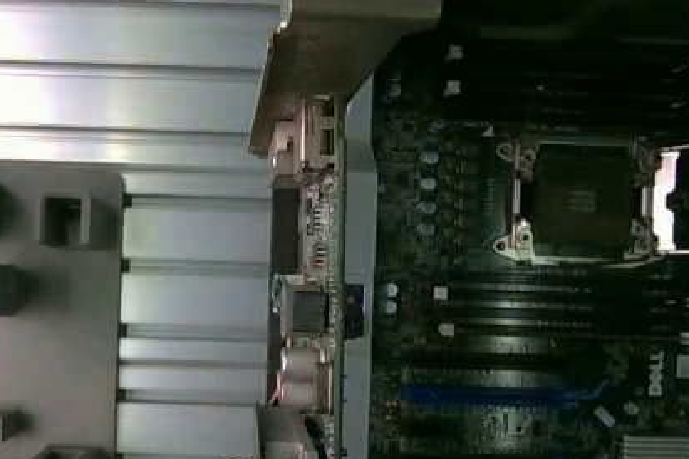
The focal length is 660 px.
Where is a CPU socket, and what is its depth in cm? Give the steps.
Location: (582, 191)
Endpoints: (511, 199), (650, 203)
Size in the image = √((650 − 511)² + (203 − 199)²) = 139 px
Actual size ≈ 8.1 cm
Depth = focal length × actual size ÷ size in the image = 660 × 8.1 ÷ 139 = 38.5 cm
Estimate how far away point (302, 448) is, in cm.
13.4
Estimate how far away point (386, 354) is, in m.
0.384
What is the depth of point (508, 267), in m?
0.383
